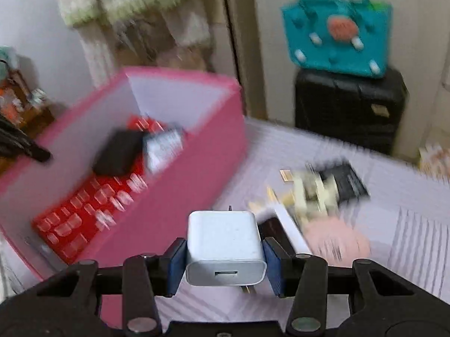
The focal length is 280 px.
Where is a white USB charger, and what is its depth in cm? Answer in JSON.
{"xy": [224, 248], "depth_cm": 12.9}
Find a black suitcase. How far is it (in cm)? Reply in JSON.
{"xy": [349, 110], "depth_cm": 76.1}
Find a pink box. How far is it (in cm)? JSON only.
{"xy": [167, 192], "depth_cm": 24.7}
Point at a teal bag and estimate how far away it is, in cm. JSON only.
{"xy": [338, 35], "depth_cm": 63.4}
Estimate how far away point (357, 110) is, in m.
0.75
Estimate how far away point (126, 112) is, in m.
0.42
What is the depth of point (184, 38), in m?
1.16
